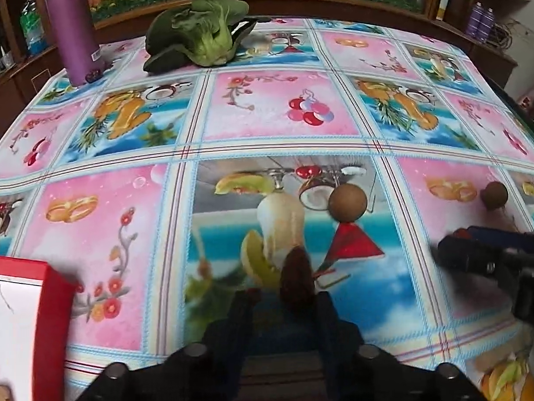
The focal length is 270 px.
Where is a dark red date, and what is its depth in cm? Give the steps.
Pixel: (295, 280)
Endpoints: (280, 280), (313, 277)
Span in pixels = sqrt((313 - 280)^2 + (280 - 277)^2) = 33 px
True span ≈ 1.6 cm
Distance from the camera = focal length * true span / span in pixels = 270 * 1.6 / 33 = 13.1 cm
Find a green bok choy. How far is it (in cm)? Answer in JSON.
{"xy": [200, 33], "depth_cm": 21.5}
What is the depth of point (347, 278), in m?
0.133
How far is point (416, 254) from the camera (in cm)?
14.1
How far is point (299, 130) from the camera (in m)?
0.194
